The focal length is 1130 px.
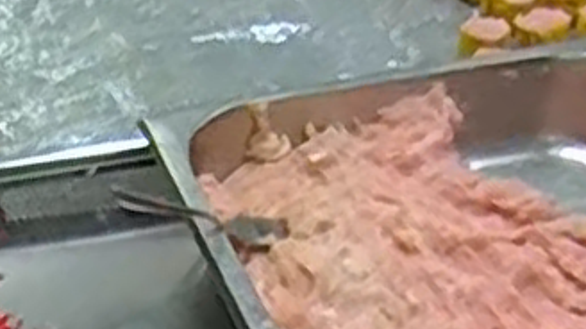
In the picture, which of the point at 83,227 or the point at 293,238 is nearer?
the point at 293,238

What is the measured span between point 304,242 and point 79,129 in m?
0.220

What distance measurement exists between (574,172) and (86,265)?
31.4 centimetres

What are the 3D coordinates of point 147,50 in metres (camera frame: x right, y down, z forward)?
(-0.106, -0.083, 0.824)

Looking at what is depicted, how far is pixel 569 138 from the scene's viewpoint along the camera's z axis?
74.9 centimetres

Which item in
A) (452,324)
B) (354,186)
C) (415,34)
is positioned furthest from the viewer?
(415,34)

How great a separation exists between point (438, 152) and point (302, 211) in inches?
4.39

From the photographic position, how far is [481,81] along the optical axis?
721mm

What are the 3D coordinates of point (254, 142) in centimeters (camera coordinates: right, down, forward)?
(-2.3, -1.3, 66.9)

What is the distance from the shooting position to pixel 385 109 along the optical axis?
69.6cm

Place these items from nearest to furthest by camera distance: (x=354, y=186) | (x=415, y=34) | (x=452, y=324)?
1. (x=452, y=324)
2. (x=354, y=186)
3. (x=415, y=34)

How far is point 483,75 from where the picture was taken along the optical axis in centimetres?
72.0

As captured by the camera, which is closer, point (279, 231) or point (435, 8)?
point (279, 231)

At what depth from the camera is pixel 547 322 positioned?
59.3 centimetres

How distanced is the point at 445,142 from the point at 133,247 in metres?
0.196

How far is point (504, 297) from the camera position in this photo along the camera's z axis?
0.603m

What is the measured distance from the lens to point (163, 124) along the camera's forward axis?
0.650 m

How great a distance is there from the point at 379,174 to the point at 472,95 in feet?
0.357

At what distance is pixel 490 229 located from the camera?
645 millimetres

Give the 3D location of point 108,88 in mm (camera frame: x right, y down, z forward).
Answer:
(-125, -52, 763)

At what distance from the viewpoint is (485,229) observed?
639mm

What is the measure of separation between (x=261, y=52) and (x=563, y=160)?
0.228 meters

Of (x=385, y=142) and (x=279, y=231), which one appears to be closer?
(x=279, y=231)
